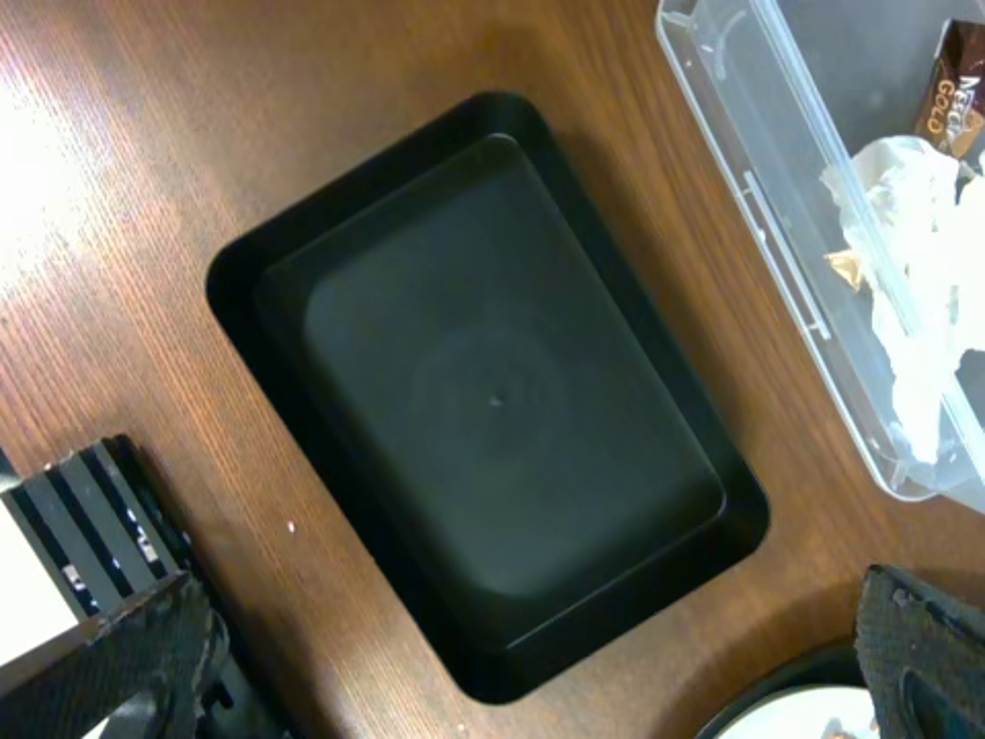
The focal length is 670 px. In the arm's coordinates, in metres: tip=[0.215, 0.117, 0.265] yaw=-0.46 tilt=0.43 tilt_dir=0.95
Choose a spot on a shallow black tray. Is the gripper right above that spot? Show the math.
Shallow black tray: pixel (429, 304)
Spot straight below the gripper: (500, 415)
Offset right in the image ≈ -0.039 m
Offset up in the image ≈ 0.060 m
Image right, in the arm's axes = (cos(yaw), sin(yaw)) = (cos(-0.46), sin(-0.46)) = (0.896, -0.444)
Image up, in the arm's axes = (-sin(yaw), cos(yaw)) = (0.444, 0.896)
Move = offset right × image right + offset up × image up = -0.039 × (0.896, -0.444) + 0.060 × (0.444, 0.896) = (-0.008, 0.071) m
New position = tip + move = (0.215, 0.117) + (-0.008, 0.071) = (0.207, 0.188) m
Distance to move = √((-0.008)² + 0.071²) = 0.071 m
Lined up (within 0.02 m)? 0.071 ≥ 0.02, so no
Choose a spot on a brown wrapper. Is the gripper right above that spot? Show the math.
Brown wrapper: pixel (973, 54)
Spot straight below the gripper: (500, 415)
Offset right in the image ≈ 0.252 m
Offset up in the image ≈ 0.197 m
Image right, in the arm's axes = (cos(yaw), sin(yaw)) = (cos(-0.46), sin(-0.46)) = (0.896, -0.444)
Image up, in the arm's axes = (-sin(yaw), cos(yaw)) = (0.444, 0.896)
Move = offset right × image right + offset up × image up = 0.252 × (0.896, -0.444) + 0.197 × (0.444, 0.896) = (0.313, 0.065) m
New position = tip + move = (0.215, 0.117) + (0.313, 0.065) = (0.528, 0.182) m
Distance to move = √(0.313² + 0.065²) = 0.320 m
Lined up (within 0.02 m)? 0.320 ≥ 0.02, so no
